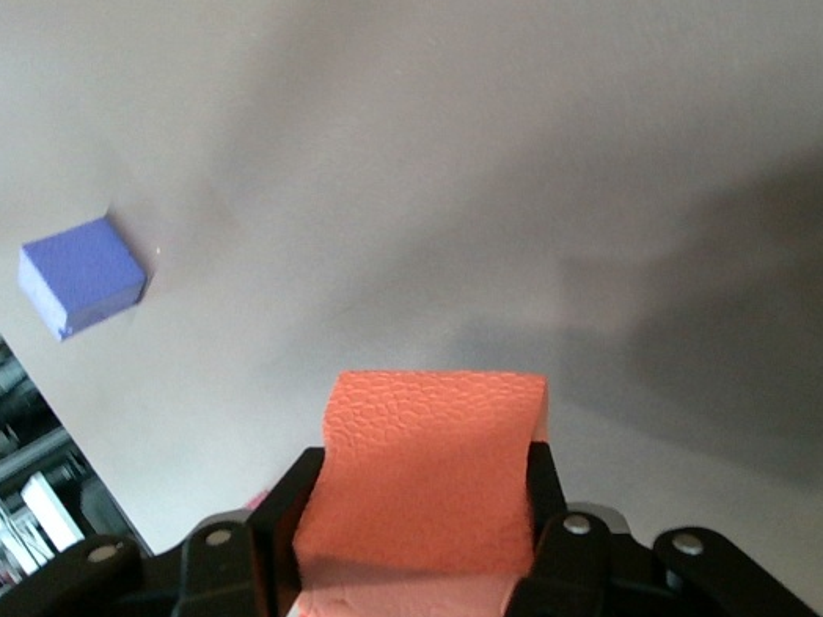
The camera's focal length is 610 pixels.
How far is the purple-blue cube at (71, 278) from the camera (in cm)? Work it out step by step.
Actual size ≈ 8.3 cm
Endpoints: (31, 299), (128, 250)
Size in the image = √((128 − 31)² + (299 − 250)²) = 109 px
Depth = focal length × actual size ÷ size in the image = 610 × 8.3 ÷ 109 = 46.4 cm
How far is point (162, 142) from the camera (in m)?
0.366
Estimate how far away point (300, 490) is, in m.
0.134
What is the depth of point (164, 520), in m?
0.797
